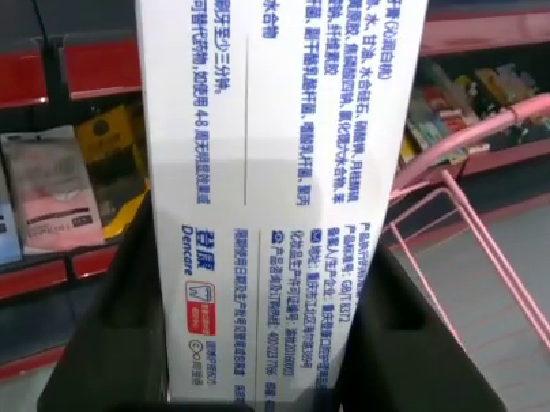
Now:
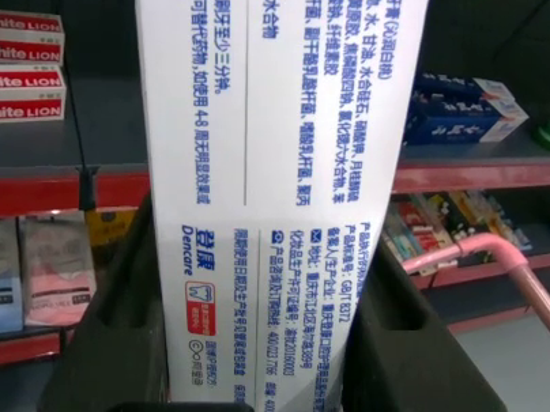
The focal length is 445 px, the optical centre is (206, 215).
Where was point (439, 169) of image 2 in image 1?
[491, 18]
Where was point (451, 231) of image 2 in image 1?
[481, 114]
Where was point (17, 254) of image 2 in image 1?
[3, 179]
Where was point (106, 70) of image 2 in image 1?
out of view
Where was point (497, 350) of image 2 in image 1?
[523, 238]
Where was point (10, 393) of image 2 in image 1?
[28, 327]
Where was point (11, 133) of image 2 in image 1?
out of view
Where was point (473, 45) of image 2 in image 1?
out of view
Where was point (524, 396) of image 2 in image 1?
out of view
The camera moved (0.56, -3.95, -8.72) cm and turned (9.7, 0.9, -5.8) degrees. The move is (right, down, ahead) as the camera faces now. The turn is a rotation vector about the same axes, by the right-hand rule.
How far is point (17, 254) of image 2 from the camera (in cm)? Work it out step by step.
Same point in image 1: (3, 179)
Lens distortion: small
Without the rotation = (3, 179) rotated by (-9.7, -0.9, 5.8) degrees = (-4, 234)
Parallax in x = -4 − 17 = -21 px
Pixels from centre = -4 − 206 = -210 px
Depth = (focal length × move right − pixels from centre × move ahead) / parallax = (445 × 0.56 − (-210) × (-8.72)) / (-21) = (249.2 − 1831.2) / (-21) = -1582 / (-21) = 75.3 cm
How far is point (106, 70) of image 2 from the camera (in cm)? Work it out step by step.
Same point in image 1: out of view, so can't triangulate
Depth ≈ 53.4 cm
